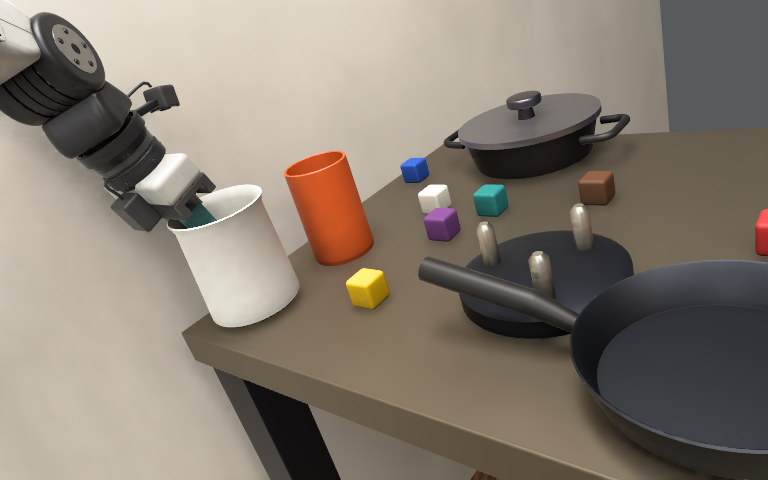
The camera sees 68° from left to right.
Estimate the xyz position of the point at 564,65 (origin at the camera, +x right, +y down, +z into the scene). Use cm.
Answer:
(44.9, -43.4, 142.3)

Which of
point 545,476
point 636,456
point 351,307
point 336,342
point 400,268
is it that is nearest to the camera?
point 636,456

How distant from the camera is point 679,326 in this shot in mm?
411

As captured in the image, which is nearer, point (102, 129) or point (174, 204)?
point (102, 129)

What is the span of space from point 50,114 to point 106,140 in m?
0.048

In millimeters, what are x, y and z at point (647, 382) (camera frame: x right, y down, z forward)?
(172, 93, 373)

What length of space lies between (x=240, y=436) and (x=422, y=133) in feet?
1.892

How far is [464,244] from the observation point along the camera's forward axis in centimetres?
62.7

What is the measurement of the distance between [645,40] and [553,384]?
5.896 ft

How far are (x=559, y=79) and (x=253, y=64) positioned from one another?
3.005 feet

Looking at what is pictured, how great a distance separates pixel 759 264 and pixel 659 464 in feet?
0.562

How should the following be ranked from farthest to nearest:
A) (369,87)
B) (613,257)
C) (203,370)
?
(369,87)
(203,370)
(613,257)

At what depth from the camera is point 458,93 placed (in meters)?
1.087

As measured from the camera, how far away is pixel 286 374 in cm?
51.7

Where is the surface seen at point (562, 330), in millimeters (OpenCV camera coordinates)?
(138, 70, 444)

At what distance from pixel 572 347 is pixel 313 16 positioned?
24.36 inches

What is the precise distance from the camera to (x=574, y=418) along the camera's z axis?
37.0 centimetres

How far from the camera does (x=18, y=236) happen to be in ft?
1.805

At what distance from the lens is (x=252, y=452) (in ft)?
2.559

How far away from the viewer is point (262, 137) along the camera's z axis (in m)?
0.755

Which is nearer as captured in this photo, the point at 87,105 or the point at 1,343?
the point at 87,105

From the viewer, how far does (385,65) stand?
3.039 ft
